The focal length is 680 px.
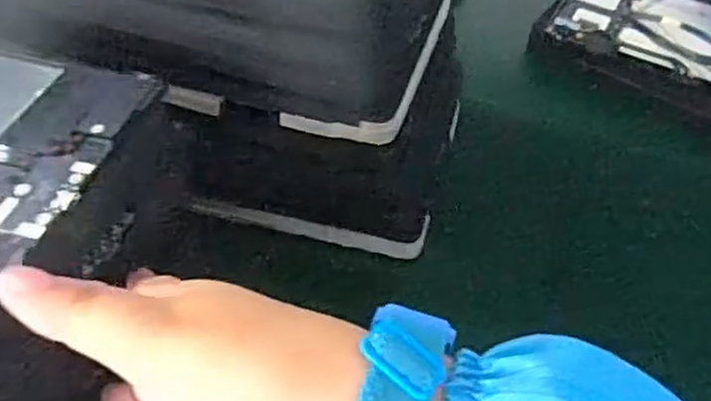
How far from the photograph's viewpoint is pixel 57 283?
224 millimetres

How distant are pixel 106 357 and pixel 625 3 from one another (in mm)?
559

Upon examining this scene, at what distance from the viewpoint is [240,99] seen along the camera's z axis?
1.209 feet

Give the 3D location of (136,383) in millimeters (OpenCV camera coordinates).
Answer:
(-59, 50, 208)

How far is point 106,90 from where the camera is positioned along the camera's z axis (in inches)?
12.10

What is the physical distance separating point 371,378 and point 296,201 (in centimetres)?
23.4

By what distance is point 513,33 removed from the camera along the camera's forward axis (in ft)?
1.949

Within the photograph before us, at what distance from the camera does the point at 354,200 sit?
0.425m

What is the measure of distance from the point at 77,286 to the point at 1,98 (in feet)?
0.455

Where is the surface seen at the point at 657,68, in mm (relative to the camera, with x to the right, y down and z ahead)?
(260, -113, 538)

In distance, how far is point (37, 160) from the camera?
0.279m

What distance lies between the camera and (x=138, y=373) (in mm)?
209

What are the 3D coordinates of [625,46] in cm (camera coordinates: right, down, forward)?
(24.0, -13.5, 55.7)

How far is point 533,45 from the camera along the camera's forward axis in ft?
1.877

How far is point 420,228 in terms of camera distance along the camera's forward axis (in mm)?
431

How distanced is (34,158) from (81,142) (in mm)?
17
